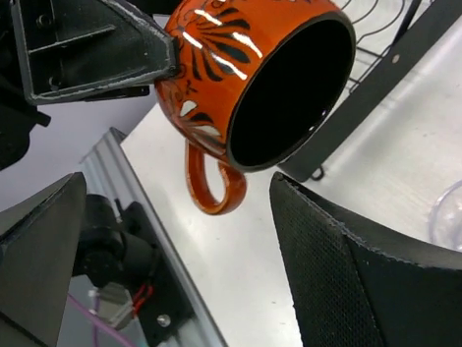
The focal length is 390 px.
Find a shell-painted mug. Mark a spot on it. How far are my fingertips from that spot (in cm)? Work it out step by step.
Where the fingertips would meet: at (175, 176), depth ≈ 14.9 cm
Shell-painted mug: at (265, 44), depth ≈ 12.9 cm
Ahead = object depth - fingertip depth = 12.9 - 14.9 = -2.0 cm
Right of the fingertips ≈ 3.0 cm
Down from the fingertips ≈ -4.6 cm
Straight-line distance = √(ahead² + right² + down²) = √((-2.0)² + 3.0² + (-4.6)²) = 5.8 cm
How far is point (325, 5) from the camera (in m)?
0.139
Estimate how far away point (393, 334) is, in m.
0.065
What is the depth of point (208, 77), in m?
0.139
